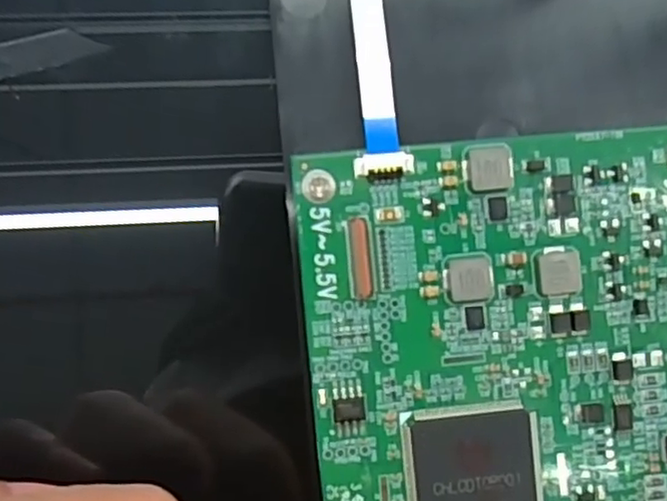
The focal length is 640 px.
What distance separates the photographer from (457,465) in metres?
0.103

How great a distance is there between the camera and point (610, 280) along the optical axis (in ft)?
0.350

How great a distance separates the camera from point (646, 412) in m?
0.107

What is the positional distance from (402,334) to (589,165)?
42 mm

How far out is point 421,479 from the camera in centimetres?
10.3

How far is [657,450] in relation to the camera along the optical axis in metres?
0.107

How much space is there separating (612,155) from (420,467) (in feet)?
0.199

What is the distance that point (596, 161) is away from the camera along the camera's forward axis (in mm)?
107

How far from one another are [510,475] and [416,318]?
30 millimetres

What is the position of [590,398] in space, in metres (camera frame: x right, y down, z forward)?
(0.043, 0.025, 0.106)

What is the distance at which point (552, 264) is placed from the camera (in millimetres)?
105

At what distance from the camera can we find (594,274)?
107 mm

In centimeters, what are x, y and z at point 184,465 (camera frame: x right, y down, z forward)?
(-2.8, 4.1, 12.1)

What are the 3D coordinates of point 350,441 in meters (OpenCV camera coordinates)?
(0.003, 0.031, 0.103)

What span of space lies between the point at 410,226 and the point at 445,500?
1.76 inches

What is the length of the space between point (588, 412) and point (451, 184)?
0.044 meters

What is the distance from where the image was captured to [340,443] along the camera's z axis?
0.103 m

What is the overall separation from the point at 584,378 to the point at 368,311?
0.038 m
